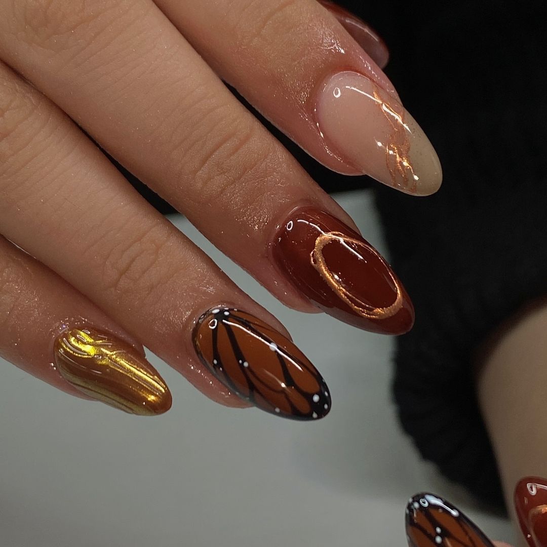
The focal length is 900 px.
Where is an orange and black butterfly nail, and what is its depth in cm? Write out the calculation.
Location: (260, 364)
Edges: (199, 319), (327, 414)
Size in pixels = √((327 - 199)² + (414 - 319)²) = 159 px
Real size ≈ 2.1 cm
Distance = focal length · real size / size in pixels = 900 · 2.1 / 159 = 11.9 cm
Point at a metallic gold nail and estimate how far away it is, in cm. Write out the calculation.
Location: (111, 372)
Edges: (56, 339), (170, 407)
Size in pixels = √((170 - 56)² + (407 - 339)²) = 133 px
Real size ≈ 1.9 cm
Distance = focal length · real size / size in pixels = 900 · 1.9 / 133 = 12.9 cm
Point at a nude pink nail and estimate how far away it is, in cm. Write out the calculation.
Location: (376, 134)
Edges: (322, 84), (436, 190)
Size in pixels = √((436 - 322)² + (190 - 84)²) = 156 px
Real size ≈ 2.1 cm
Distance = focal length · real size / size in pixels = 900 · 2.1 / 156 = 12.1 cm
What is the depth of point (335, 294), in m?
0.12
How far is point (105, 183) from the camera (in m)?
0.13
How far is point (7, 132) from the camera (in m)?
0.13
